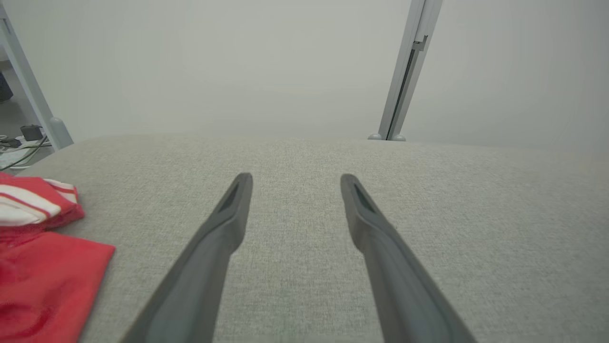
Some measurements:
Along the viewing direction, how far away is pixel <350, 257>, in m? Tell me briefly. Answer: From the lens, pixel <350, 257> is about 0.183 meters away.
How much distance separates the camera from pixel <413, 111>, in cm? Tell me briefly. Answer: The z-distance from the camera to pixel <413, 111> is 65.0 centimeters.
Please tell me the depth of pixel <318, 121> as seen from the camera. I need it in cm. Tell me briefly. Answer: The camera is separated from pixel <318, 121> by 66.5 centimeters.
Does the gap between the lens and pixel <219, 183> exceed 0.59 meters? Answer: No
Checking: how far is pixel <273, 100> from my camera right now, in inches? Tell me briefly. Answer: The range from the camera to pixel <273, 100> is 25.0 inches.
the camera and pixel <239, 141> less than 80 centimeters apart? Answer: Yes
